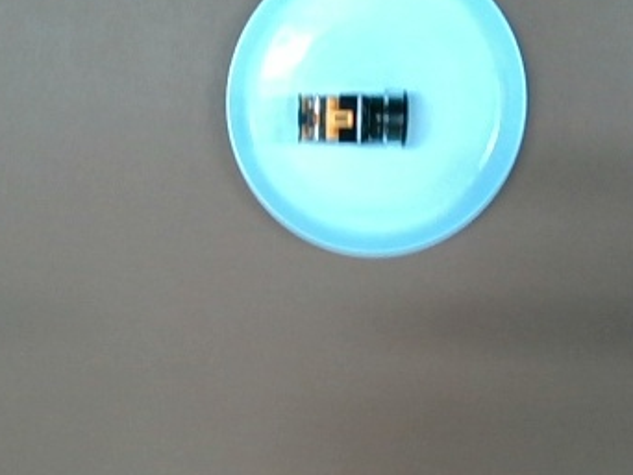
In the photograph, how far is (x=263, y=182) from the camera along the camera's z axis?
0.47 m

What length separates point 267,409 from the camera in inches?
20.35

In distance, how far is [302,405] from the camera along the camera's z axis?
0.51 m

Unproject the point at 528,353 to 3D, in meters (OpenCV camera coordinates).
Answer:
(0.149, 0.082, 0.493)

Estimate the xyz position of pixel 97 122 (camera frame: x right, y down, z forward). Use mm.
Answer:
(-145, -75, 488)

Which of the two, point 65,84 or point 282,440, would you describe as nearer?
point 65,84

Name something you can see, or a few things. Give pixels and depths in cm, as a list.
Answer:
- switch [350, 122]: 44.0 cm

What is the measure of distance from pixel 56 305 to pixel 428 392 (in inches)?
10.76

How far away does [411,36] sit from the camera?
45.3 cm

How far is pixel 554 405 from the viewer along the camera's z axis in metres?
0.50

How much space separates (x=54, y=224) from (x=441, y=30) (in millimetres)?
288

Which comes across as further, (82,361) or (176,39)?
(82,361)

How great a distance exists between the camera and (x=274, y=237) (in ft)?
1.62

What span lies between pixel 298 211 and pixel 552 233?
170 millimetres

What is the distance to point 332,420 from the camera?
514mm

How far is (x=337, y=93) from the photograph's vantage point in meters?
0.47

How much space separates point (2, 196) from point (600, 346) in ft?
1.40

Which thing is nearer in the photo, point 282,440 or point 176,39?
point 176,39
